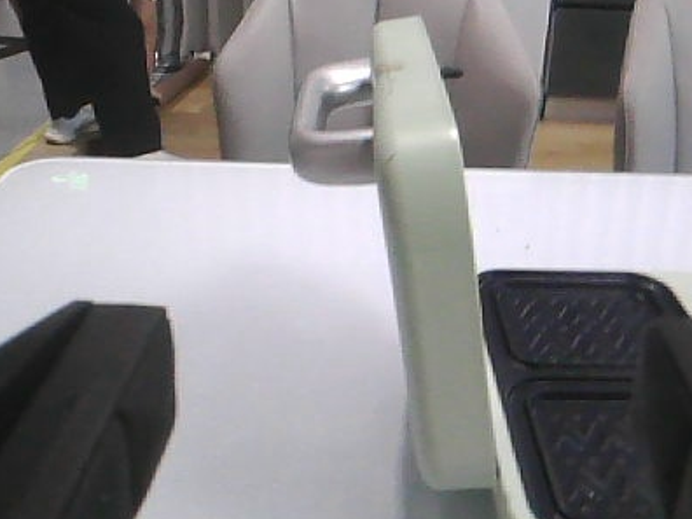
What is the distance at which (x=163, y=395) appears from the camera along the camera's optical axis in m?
0.108

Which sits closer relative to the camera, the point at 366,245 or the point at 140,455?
the point at 140,455

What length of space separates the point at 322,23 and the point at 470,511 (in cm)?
97.7

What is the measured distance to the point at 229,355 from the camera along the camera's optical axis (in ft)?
1.983

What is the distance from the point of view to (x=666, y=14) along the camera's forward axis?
127.2 centimetres

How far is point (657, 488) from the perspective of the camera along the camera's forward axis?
0.337 ft

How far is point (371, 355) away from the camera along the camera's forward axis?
0.603 meters

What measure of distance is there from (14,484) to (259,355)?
0.526 m

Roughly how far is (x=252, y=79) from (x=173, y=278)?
2.028 feet

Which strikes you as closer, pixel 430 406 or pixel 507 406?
pixel 430 406

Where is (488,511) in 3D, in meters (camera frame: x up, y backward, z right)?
(-0.133, -0.467, 0.076)

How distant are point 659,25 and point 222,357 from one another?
0.969 metres

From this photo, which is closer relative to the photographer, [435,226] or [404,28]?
[435,226]

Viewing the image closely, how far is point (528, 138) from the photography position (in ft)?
4.078

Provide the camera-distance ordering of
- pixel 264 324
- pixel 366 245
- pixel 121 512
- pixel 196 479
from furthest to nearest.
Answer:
pixel 366 245 > pixel 264 324 > pixel 196 479 > pixel 121 512

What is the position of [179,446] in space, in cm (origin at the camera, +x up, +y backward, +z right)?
(-10.7, -52.2, -9.6)

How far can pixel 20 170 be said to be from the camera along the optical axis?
896 millimetres

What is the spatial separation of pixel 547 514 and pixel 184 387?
10.55 inches

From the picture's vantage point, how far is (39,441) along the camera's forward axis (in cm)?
8.7

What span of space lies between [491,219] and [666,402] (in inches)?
27.84

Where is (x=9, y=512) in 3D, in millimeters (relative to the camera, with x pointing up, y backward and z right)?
(-21, -78, -28)

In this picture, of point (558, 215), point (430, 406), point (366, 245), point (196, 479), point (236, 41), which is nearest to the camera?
point (430, 406)

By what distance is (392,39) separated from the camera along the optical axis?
1.443 ft
